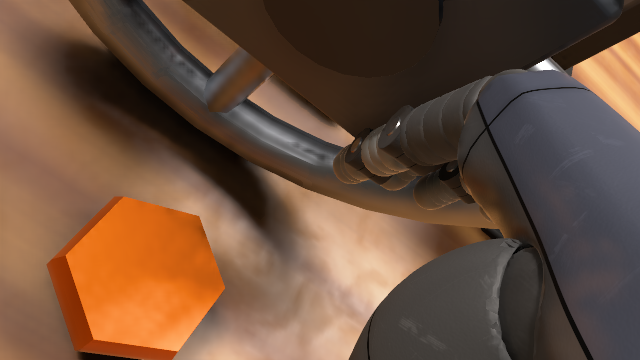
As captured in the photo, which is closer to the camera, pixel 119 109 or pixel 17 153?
pixel 17 153

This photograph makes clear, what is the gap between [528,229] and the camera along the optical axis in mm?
100

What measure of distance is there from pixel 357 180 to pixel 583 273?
134mm

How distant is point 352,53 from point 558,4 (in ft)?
0.19

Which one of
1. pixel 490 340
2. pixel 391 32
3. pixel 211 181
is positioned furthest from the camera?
pixel 211 181

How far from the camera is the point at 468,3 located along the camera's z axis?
6.20 inches

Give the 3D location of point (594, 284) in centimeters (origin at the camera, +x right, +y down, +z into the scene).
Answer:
(3.7, 1.4, 8.1)

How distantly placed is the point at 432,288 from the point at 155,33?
0.647 ft

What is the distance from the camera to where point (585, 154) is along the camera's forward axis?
10.1cm

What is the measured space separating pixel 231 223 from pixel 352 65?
0.14m

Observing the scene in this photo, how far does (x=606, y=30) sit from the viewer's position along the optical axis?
454 mm

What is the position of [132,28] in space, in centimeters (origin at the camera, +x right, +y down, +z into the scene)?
(-7.8, -6.3, 25.2)

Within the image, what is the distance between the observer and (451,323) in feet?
0.32

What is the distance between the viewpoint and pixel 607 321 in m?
0.08

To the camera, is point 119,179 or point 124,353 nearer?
point 124,353

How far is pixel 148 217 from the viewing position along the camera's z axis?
0.796 ft

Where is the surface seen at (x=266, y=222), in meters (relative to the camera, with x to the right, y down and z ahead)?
(-0.027, 0.022, 0.307)

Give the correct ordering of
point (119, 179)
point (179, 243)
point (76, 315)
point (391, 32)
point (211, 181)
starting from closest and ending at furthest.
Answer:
point (391, 32) → point (76, 315) → point (179, 243) → point (119, 179) → point (211, 181)

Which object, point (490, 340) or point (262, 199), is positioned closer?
point (490, 340)

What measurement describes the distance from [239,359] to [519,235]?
0.20 m

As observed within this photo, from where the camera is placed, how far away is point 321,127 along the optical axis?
34.7 centimetres

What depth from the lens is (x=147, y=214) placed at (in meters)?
0.24

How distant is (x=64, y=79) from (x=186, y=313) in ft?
0.40
